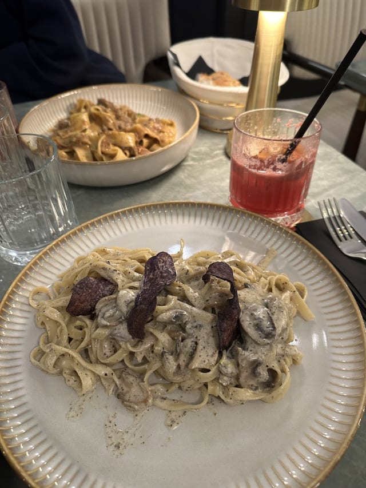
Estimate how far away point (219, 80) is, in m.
0.705
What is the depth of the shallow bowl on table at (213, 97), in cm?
70.3
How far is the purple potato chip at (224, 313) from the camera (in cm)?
32.1
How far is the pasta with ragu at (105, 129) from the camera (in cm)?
62.2
